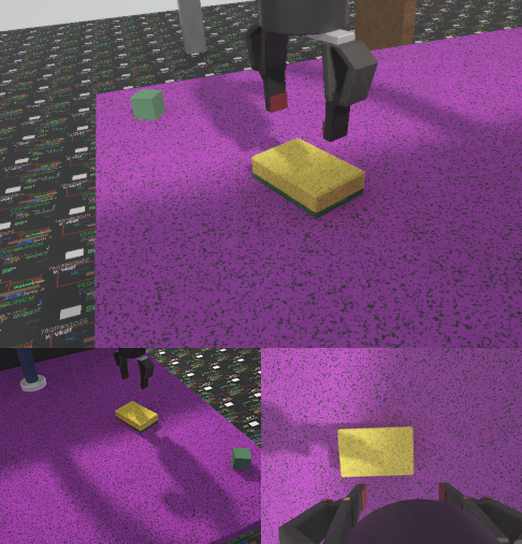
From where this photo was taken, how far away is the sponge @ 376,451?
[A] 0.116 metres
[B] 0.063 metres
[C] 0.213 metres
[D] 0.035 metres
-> C
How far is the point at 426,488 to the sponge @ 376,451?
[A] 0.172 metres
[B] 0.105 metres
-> B
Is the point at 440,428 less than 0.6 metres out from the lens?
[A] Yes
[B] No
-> A
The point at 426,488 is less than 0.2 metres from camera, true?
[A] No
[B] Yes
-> A
